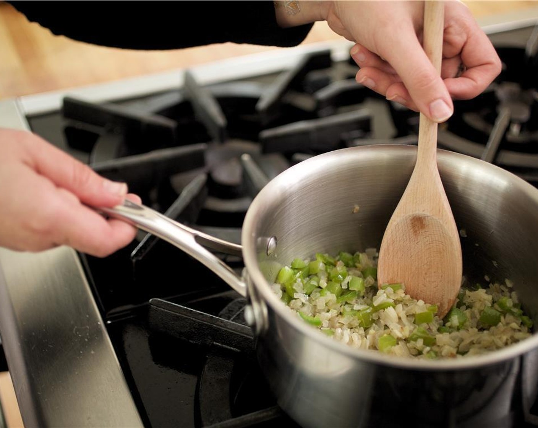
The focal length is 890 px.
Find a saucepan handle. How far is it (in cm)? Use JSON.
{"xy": [182, 239], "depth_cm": 54.1}
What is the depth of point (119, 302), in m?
0.662
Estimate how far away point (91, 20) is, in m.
0.802
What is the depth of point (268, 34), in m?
0.768
